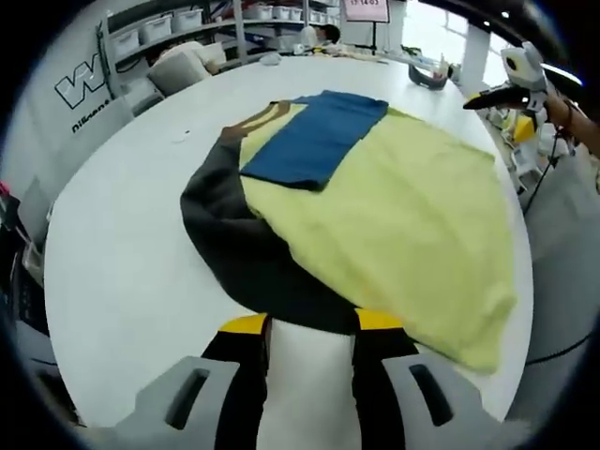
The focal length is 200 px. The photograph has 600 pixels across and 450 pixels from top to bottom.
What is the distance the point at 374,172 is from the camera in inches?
8.01

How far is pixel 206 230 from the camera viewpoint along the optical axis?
128 millimetres

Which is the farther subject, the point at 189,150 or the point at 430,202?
the point at 189,150

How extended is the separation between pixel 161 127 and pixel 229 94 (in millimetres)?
204

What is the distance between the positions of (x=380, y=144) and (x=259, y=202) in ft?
0.59

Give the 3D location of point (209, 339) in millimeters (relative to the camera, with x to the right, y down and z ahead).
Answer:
(-68, 82, 113)

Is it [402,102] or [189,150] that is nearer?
[189,150]

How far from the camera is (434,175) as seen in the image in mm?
204

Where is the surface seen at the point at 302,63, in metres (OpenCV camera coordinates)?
(-0.011, -0.777, 0.724)

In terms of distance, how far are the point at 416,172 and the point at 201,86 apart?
0.85 metres

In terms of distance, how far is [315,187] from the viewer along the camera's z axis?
186mm

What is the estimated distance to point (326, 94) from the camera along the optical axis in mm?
346

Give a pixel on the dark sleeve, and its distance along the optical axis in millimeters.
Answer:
[253, 253], 138 millimeters

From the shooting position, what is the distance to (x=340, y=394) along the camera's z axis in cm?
9.2

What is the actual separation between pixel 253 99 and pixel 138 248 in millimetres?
377

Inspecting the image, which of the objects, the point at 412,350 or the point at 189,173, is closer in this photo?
the point at 412,350

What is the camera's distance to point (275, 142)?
0.23 m

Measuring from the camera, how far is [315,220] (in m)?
0.16
